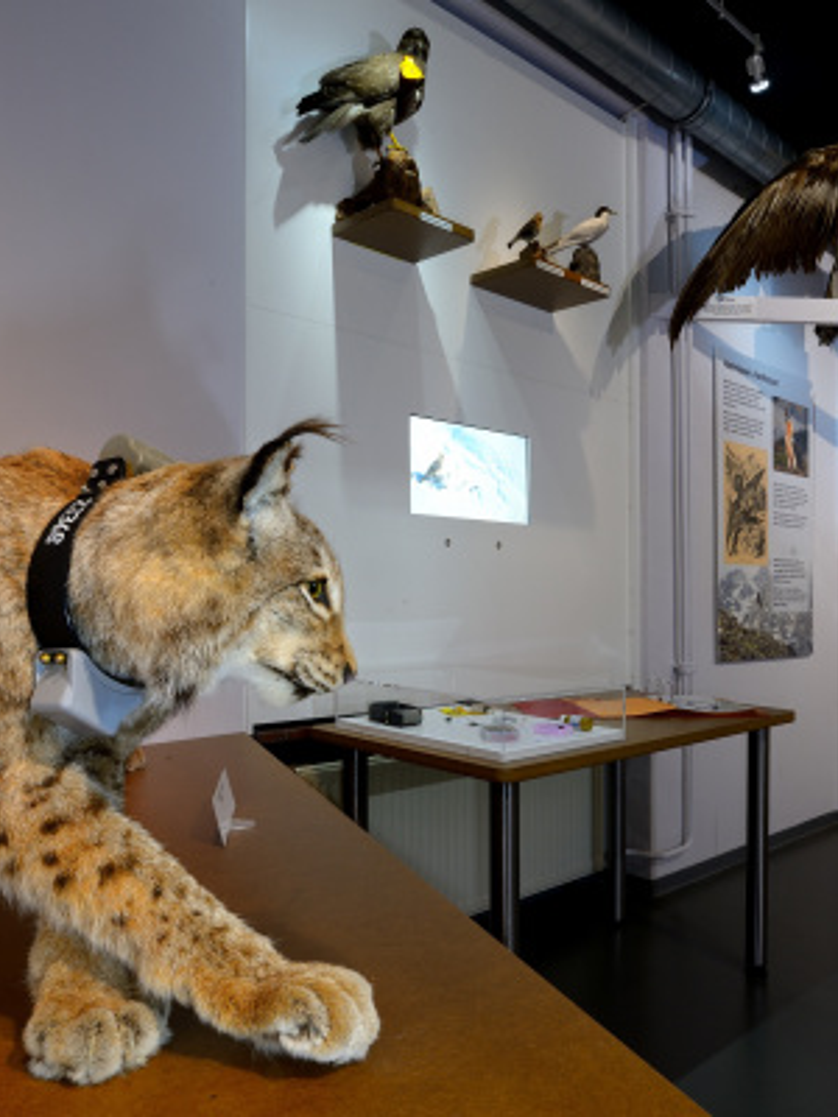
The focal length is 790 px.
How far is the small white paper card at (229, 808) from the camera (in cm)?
117.9
